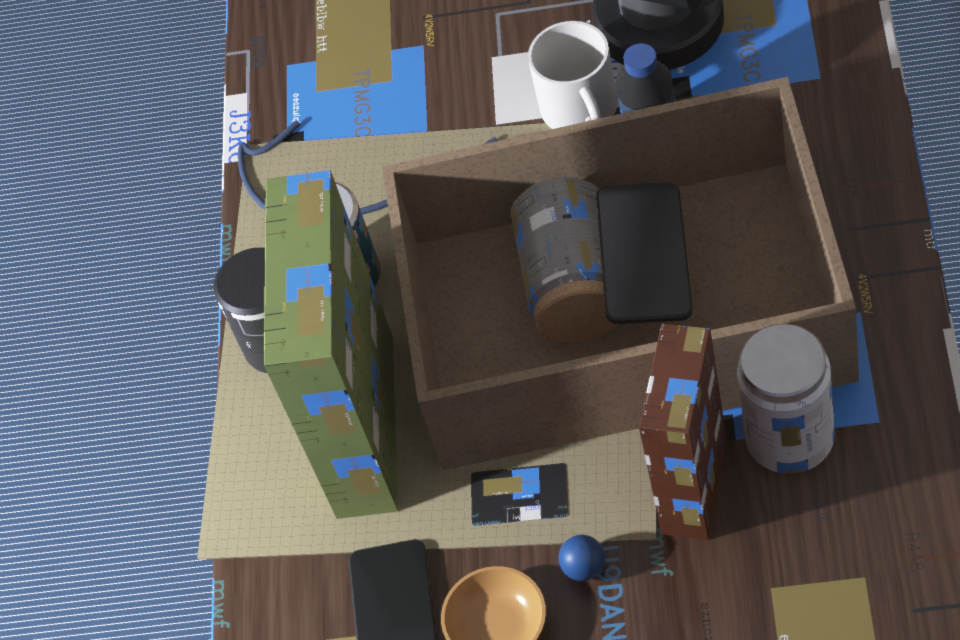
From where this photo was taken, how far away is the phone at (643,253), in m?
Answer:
Close to 1.96m.
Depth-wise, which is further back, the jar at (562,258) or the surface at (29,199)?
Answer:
The surface at (29,199) is the more distant one.
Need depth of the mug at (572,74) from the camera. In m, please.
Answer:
The camera is 2.19m from the mug at (572,74).
